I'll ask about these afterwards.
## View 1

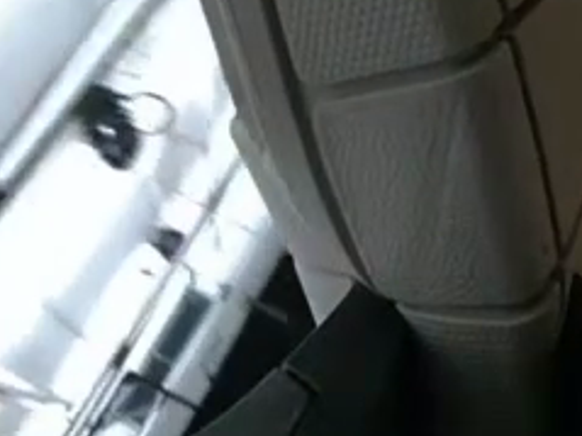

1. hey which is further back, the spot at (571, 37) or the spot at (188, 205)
spot at (188, 205)
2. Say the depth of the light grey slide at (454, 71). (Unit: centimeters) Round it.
7
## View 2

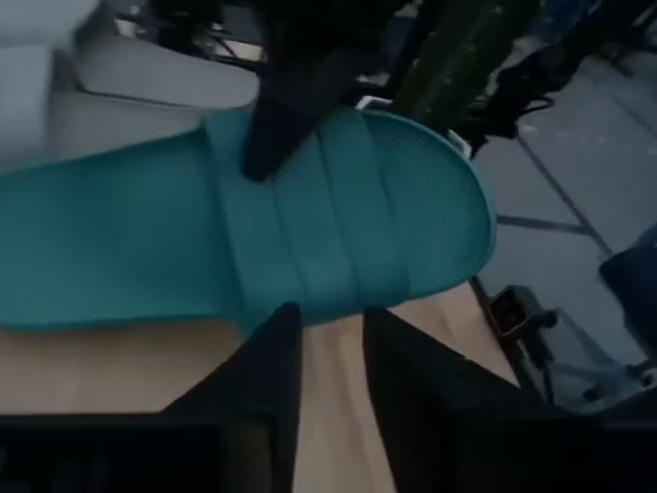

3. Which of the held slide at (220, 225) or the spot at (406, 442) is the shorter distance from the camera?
spot at (406, 442)
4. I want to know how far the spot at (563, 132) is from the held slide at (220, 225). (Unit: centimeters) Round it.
377
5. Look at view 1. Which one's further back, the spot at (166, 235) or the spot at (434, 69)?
spot at (166, 235)
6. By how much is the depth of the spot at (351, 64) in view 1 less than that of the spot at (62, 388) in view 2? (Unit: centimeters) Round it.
25
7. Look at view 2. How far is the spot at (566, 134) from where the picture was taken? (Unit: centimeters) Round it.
338
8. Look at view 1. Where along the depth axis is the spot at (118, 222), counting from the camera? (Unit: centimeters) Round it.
477
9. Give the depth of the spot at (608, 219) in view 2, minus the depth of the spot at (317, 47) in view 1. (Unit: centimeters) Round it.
261
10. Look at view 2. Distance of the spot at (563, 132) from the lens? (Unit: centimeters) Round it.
342
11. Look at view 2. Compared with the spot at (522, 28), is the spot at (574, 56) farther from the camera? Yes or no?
Yes
